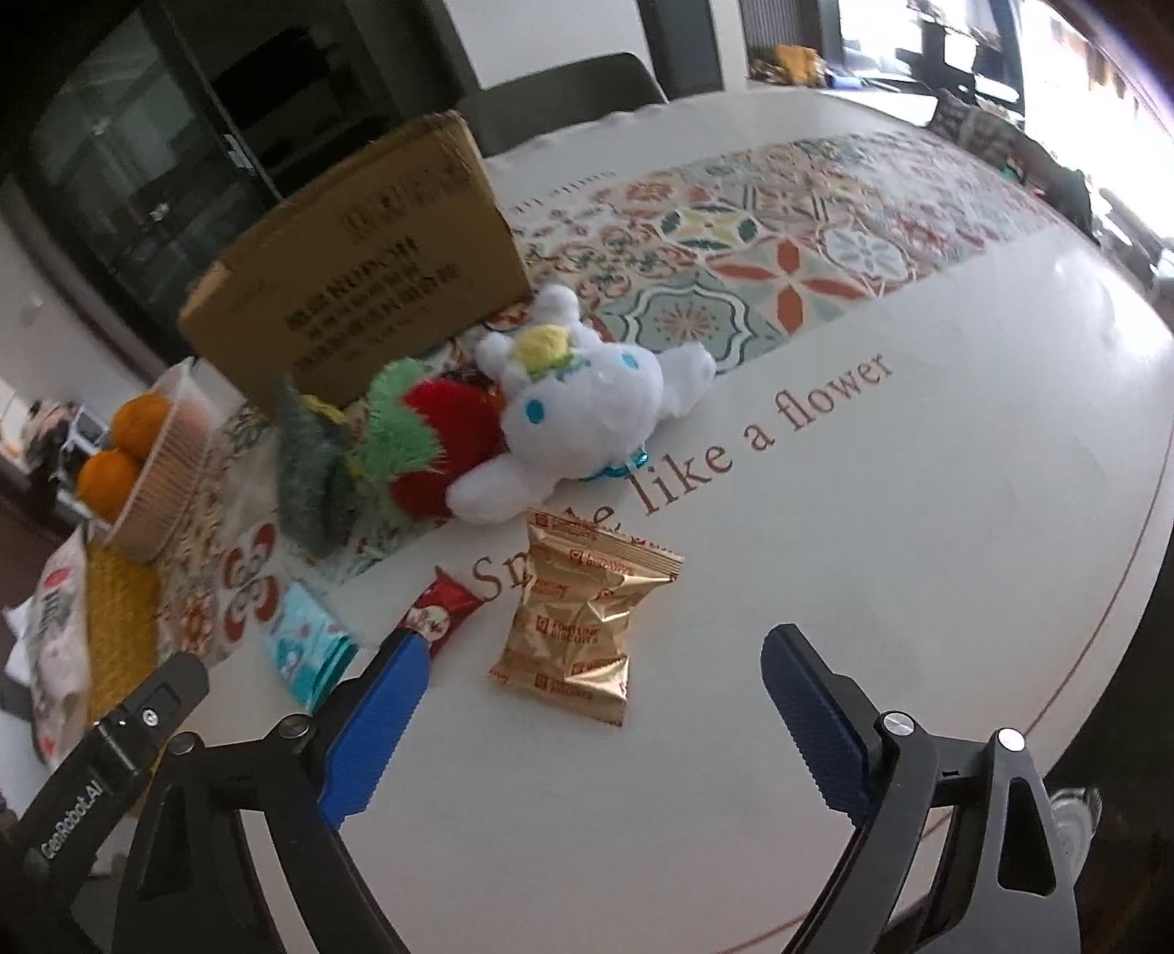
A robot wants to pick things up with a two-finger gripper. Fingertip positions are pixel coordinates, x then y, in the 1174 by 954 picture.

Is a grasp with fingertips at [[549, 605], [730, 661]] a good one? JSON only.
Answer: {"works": false, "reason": "finger_hits_object"}

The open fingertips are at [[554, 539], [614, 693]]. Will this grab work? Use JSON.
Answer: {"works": false, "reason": "too_narrow"}

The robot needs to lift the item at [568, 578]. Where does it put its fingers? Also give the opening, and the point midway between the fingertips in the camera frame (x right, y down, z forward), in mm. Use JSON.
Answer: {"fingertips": [[512, 597], [656, 655]], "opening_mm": 73, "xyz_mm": [-6, 54, 198]}

